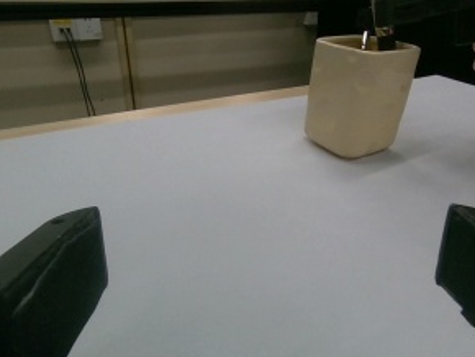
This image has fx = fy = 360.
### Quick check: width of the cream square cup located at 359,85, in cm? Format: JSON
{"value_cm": 9.6}

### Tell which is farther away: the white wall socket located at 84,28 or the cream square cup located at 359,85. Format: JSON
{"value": "white wall socket"}

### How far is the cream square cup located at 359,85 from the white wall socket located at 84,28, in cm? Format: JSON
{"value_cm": 125.6}

